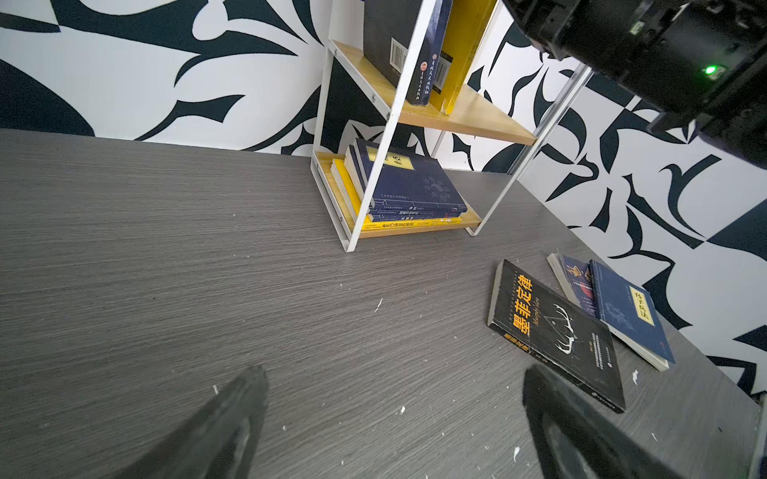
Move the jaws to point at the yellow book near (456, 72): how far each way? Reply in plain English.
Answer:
Needs 0.080 meters right and 0.100 meters up to point at the yellow book near (456, 72).
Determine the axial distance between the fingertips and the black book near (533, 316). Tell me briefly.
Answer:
Around 0.265 meters forward.
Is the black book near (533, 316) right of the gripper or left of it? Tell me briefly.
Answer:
Going by the photo, right.
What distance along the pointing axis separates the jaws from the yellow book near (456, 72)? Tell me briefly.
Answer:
The yellow book near (456, 72) is 0.303 meters ahead.
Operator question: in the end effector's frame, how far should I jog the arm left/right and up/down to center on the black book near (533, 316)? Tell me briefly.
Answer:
You'd move 0.232 meters right and 0.227 meters down.
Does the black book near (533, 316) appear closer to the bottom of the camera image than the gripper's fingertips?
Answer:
No.
